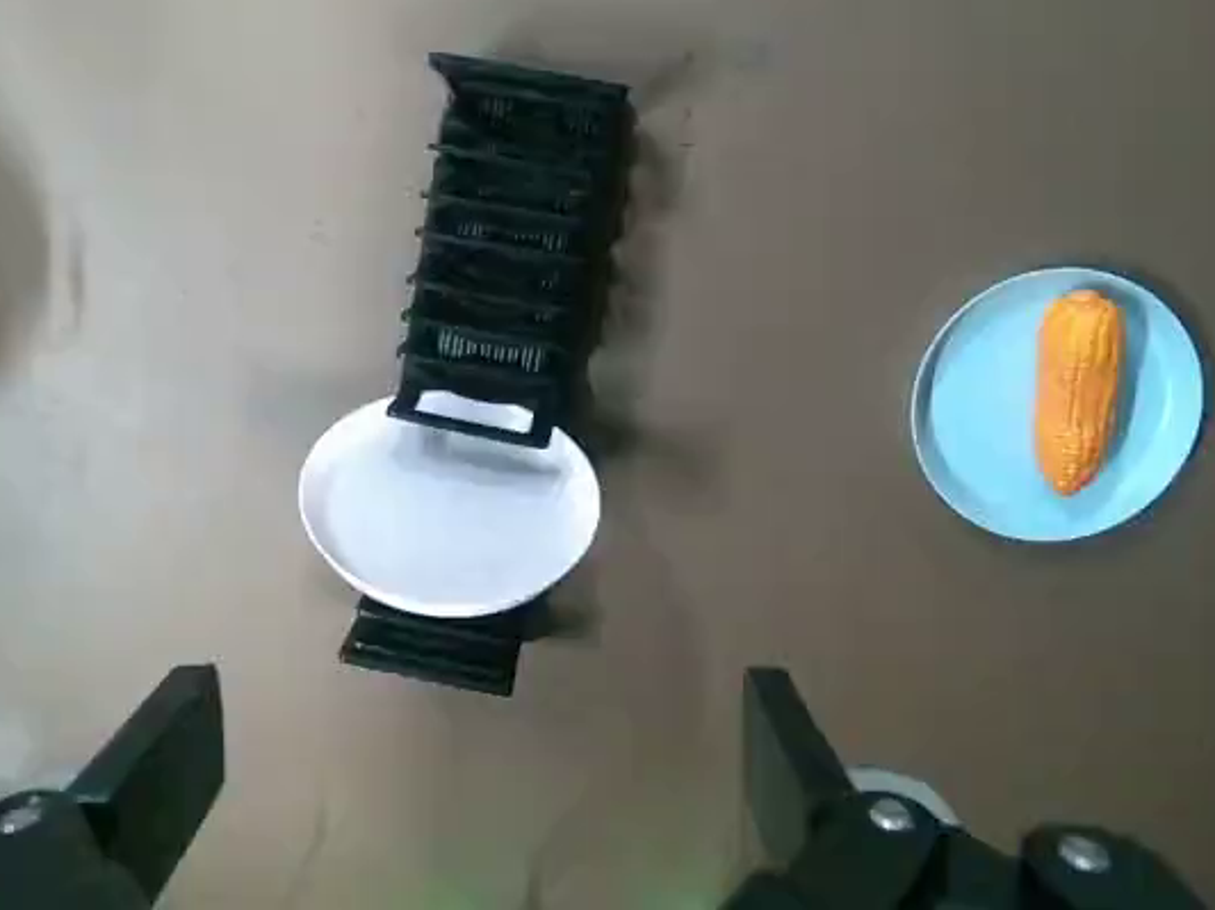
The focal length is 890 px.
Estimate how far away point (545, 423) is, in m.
0.584
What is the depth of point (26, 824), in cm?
9.6
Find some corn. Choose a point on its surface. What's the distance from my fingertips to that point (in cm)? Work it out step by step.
Where the fingertips would meet: at (488, 676), depth ≈ 15.6 cm
Corn: at (1077, 384), depth ≈ 56.4 cm
Ahead = object depth - fingertip depth = 56.4 - 15.6 = 40.8 cm
Right of the fingertips ≈ 35.6 cm
Down from the fingertips ≈ -4.3 cm
Distance = sqrt(ahead^2 + right^2 + down^2) = sqrt(40.8^2 + 35.6^2 + (-4.3)^2) = 54.3 cm
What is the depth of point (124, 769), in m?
0.109
